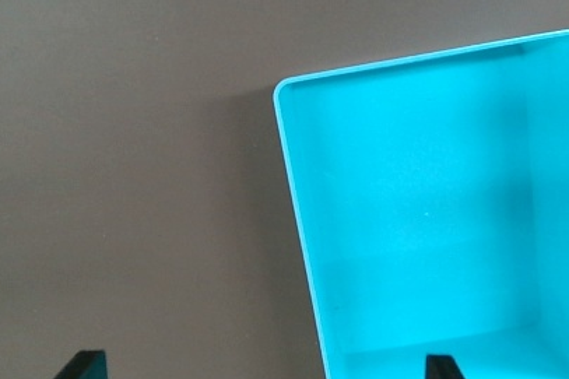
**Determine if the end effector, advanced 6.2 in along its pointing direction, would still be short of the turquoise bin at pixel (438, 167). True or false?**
true

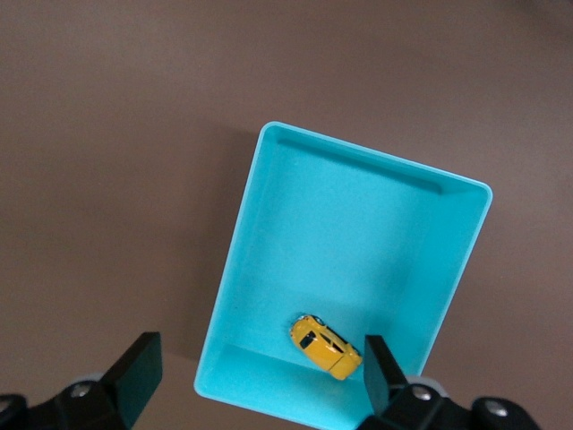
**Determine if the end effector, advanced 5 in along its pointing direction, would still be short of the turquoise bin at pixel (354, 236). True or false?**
true

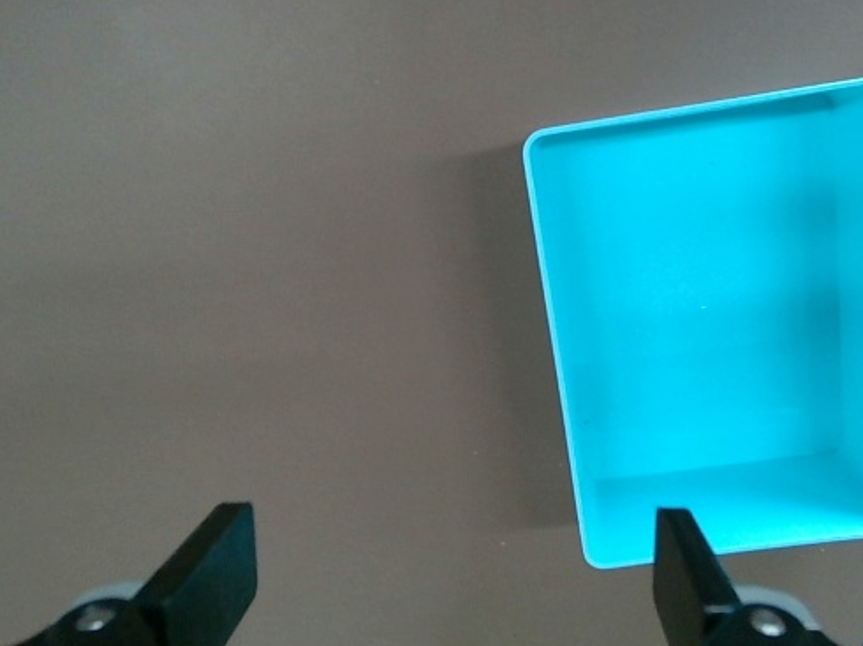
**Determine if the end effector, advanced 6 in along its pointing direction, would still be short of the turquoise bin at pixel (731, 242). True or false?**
true

